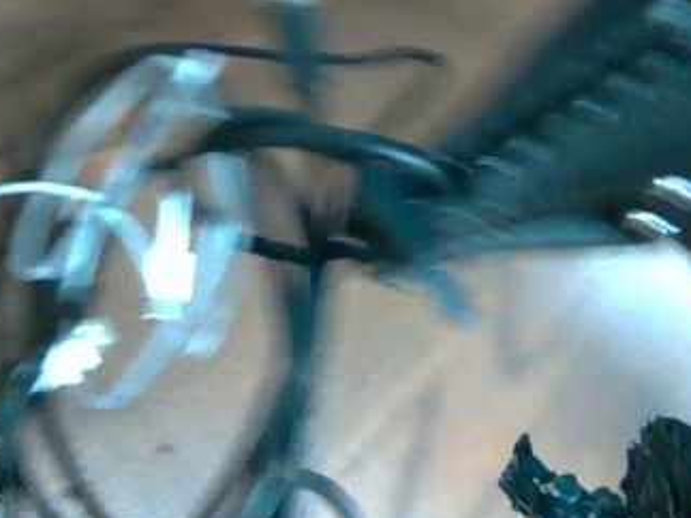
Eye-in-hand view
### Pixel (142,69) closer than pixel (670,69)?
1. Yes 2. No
2.

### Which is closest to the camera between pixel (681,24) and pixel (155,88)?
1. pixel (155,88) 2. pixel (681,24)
2.

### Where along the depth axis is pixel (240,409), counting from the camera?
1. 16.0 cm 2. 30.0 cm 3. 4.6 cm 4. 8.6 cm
2.

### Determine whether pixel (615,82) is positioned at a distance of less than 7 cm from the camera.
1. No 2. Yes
1.

